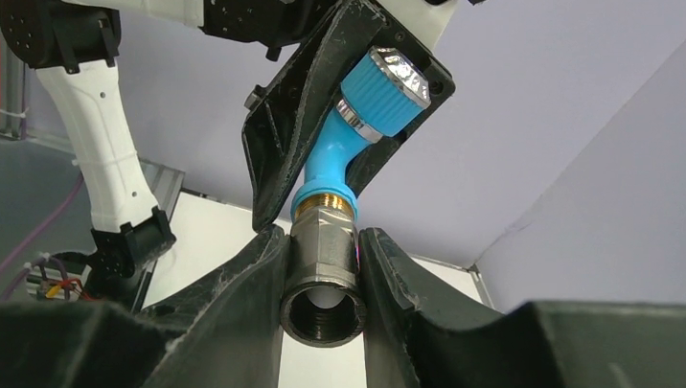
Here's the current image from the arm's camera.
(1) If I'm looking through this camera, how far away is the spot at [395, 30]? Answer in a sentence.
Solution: The distance from the camera to the spot at [395, 30] is 21.2 centimeters.
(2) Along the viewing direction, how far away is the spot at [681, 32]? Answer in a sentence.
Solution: In camera coordinates, the spot at [681, 32] has a depth of 71.4 centimeters.
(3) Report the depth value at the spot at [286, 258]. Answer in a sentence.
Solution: In camera coordinates, the spot at [286, 258] has a depth of 13.3 centimeters.
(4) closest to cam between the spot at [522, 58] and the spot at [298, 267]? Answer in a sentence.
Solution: Checking the spot at [522, 58] against the spot at [298, 267], the one with less depth is the spot at [298, 267].
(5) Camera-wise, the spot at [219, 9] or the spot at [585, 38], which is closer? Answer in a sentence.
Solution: Depth-wise, of the spot at [219, 9] and the spot at [585, 38], the nearer is the spot at [219, 9].
